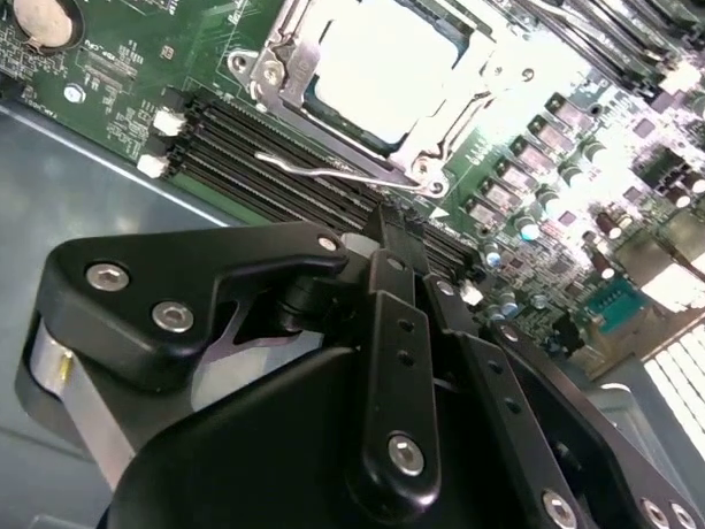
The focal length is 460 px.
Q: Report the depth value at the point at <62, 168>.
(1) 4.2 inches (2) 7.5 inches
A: 2
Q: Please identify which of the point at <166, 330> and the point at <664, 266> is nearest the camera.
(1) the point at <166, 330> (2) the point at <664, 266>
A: 1
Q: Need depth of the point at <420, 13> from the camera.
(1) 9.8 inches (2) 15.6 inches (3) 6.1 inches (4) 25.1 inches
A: 3
